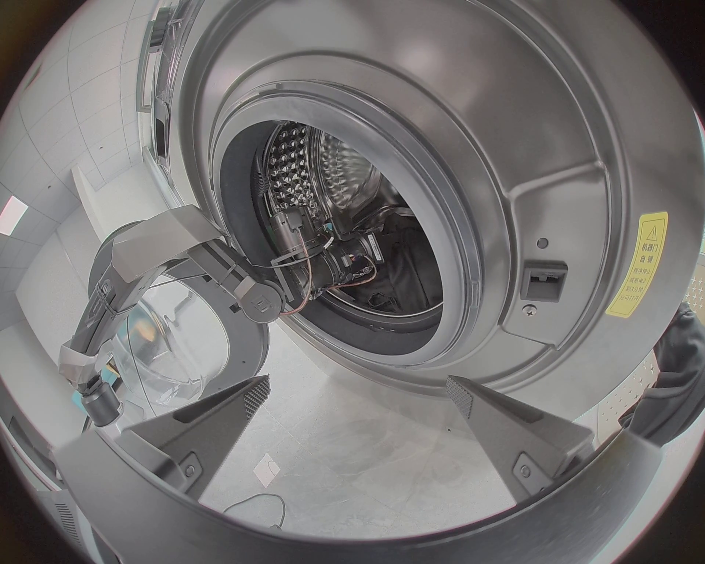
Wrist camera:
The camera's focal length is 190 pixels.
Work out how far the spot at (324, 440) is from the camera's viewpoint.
44.1 centimeters

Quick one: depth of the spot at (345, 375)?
43.6 centimeters

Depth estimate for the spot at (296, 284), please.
22.3 centimeters

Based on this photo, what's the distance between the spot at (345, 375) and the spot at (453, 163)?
46.8 centimeters

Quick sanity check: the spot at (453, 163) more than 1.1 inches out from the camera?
yes

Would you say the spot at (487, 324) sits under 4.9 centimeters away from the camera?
no

